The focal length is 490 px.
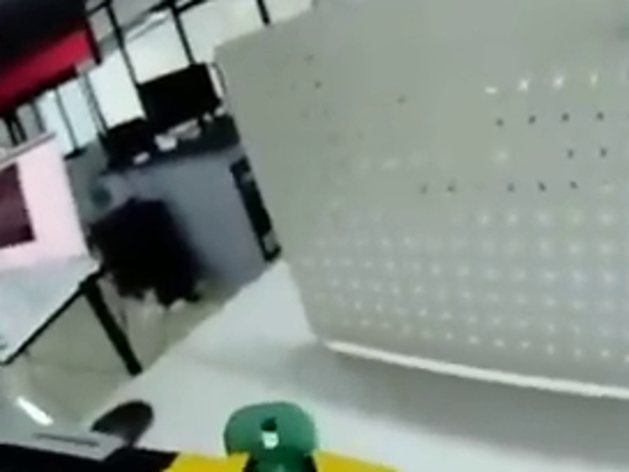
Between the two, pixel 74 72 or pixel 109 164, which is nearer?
pixel 74 72

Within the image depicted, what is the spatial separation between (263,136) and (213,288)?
2451 mm

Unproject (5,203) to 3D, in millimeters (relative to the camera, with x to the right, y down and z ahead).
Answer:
(-606, -62, 825)

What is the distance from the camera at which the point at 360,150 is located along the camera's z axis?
423 millimetres

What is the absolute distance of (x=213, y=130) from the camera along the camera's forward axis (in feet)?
9.683

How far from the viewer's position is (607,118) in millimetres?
284

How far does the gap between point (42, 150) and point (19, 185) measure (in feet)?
0.340

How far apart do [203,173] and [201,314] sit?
0.766 m

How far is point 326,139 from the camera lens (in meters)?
0.439

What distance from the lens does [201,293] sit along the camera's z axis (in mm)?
2832

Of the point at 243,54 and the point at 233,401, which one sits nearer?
the point at 243,54

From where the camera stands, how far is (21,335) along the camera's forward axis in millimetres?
631

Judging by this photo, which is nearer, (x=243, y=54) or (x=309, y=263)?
(x=243, y=54)

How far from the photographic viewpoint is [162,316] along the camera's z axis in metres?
2.670

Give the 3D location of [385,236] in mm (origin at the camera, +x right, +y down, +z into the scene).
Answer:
(67, 0, 455)

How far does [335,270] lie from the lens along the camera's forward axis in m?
0.518

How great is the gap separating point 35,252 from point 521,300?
820 mm
